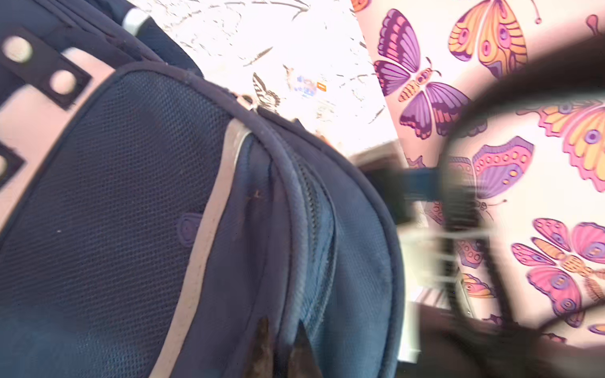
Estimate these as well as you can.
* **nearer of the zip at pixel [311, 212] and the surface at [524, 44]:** The zip at pixel [311, 212]
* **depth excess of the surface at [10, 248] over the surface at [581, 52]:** 0.045 m
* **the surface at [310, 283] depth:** 0.093 m
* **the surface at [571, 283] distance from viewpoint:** 0.579 m
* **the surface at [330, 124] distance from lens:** 0.499 m
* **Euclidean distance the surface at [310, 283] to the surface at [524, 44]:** 0.645 m
